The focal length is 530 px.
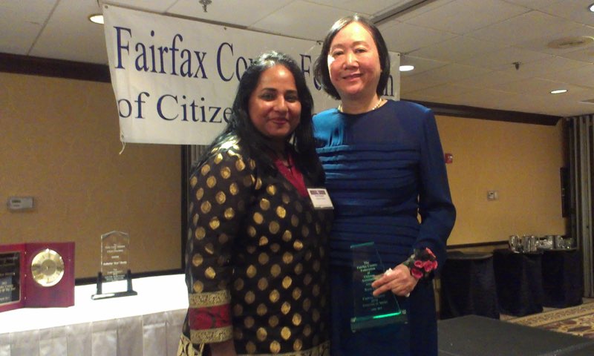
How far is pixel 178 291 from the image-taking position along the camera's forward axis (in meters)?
2.20

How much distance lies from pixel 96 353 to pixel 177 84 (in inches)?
52.2

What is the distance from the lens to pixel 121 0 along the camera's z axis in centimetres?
260

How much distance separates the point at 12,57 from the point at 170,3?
1684 mm

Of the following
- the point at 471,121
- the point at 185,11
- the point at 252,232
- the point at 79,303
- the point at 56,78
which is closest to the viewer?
the point at 252,232

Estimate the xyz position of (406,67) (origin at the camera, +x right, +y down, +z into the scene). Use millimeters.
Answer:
(860, -872, 4168)

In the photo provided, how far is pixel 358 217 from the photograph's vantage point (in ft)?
4.35

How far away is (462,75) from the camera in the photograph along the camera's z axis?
449 centimetres

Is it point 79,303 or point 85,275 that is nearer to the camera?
point 79,303

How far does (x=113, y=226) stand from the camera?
4145 millimetres

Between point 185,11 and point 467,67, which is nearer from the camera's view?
point 185,11

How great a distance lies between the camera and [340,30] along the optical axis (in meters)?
1.37

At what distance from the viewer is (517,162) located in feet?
22.4

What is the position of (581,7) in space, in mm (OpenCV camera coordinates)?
(1555, -931, 2898)

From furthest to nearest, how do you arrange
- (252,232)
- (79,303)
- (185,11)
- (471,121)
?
1. (471,121)
2. (185,11)
3. (79,303)
4. (252,232)

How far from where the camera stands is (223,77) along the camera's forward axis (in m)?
2.70

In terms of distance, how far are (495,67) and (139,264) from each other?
3.25 metres

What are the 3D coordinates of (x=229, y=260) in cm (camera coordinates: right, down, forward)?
(-16, 19, 124)

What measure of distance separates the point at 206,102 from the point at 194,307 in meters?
1.62

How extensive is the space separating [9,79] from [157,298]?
2530 millimetres

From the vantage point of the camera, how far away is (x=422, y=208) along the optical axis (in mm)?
1378

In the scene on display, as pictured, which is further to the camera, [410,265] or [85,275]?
[85,275]

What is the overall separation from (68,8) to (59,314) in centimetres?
171
